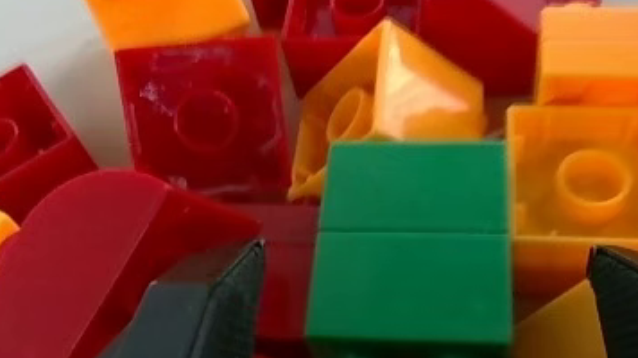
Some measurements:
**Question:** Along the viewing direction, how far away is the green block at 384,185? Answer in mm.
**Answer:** about 115mm

